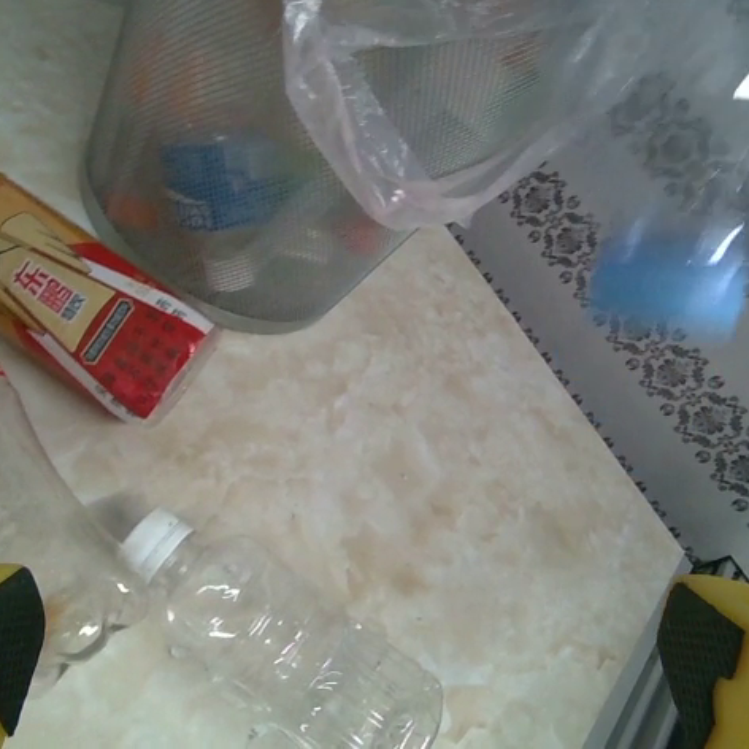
With respect to the fingers, the white cap at [159, 533] is located on the left.
The approach-axis offset between the TCP and the white cap at [159, 533] is 15.0 cm.
